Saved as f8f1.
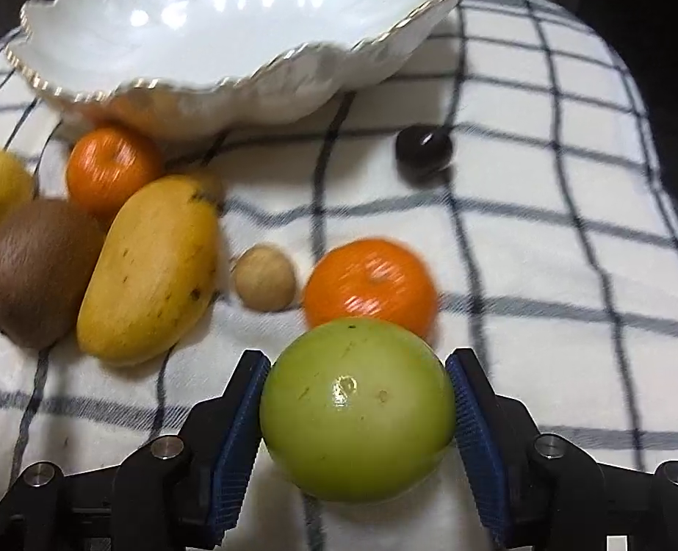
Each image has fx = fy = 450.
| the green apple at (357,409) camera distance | 88 mm |
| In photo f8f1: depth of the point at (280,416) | 94 mm |
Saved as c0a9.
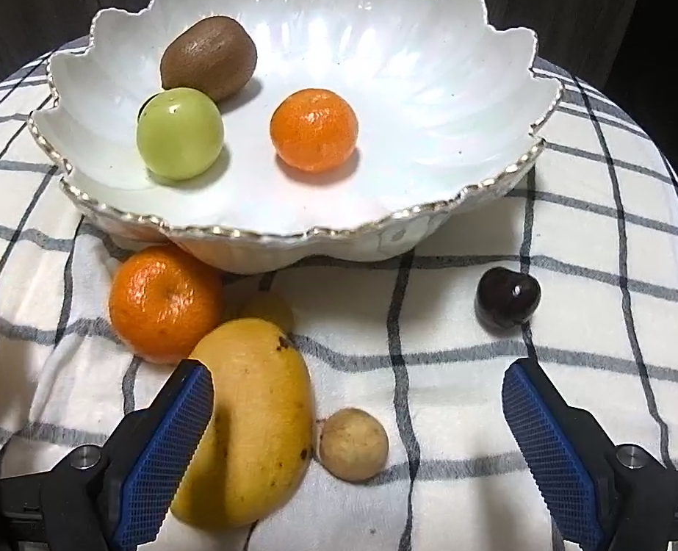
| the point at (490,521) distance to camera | 147 mm |
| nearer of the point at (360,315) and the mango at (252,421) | The mango at (252,421) |
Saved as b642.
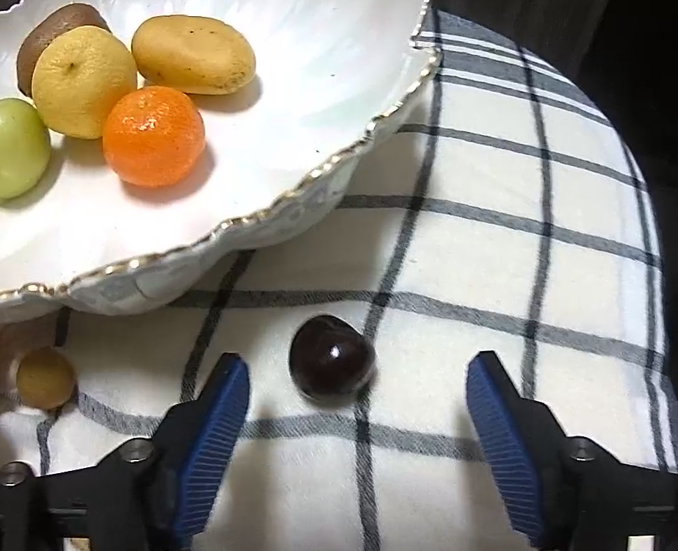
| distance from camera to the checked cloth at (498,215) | 200 mm |
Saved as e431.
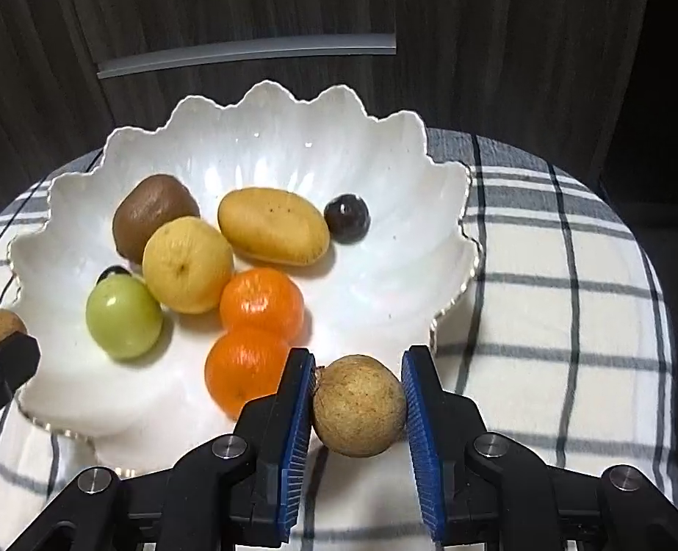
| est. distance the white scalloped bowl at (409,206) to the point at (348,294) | 66 mm |
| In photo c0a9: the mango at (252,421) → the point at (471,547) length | 94 mm |
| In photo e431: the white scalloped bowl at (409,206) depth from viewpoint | 275 mm |
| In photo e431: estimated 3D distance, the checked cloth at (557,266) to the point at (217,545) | 281 mm |
